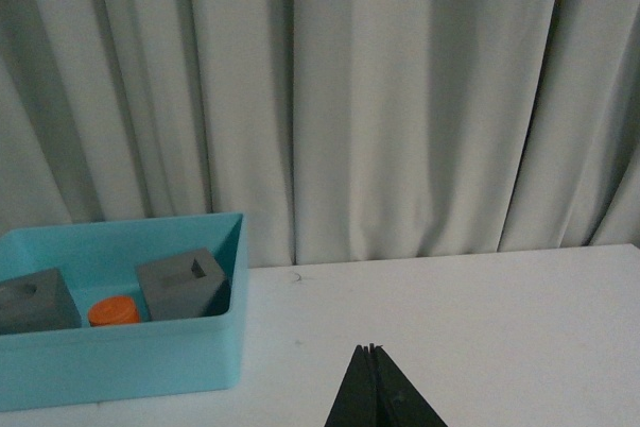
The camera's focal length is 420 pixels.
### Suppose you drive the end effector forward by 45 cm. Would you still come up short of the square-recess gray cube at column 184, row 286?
No

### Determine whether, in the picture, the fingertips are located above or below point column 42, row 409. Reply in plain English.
In the picture, the fingertips are above point column 42, row 409.

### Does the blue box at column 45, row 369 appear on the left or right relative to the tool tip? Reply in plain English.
In the photo, the blue box at column 45, row 369 is found to the left of the gripper.

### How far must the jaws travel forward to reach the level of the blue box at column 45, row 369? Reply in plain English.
Along the tool axis, the blue box at column 45, row 369 sits beyond the tool tip by 21.5 cm.

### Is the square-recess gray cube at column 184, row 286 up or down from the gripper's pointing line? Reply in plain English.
In the gripper frame, the vertical direction toward the square-recess gray cube at column 184, row 286 is down.

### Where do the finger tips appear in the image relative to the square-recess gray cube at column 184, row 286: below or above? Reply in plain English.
In the image, the finger tips are below the square-recess gray cube at column 184, row 286.

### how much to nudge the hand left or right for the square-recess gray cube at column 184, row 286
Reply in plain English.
The side-to-side move that centers the gripper on the square-recess gray cube at column 184, row 286 is 15.6 cm left.

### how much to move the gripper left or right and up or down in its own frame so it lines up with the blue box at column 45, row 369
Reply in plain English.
The sideways and vertical offset from the gripper's axis to the blue box at column 45, row 369 is 26.7 cm left and 21.9 cm down.

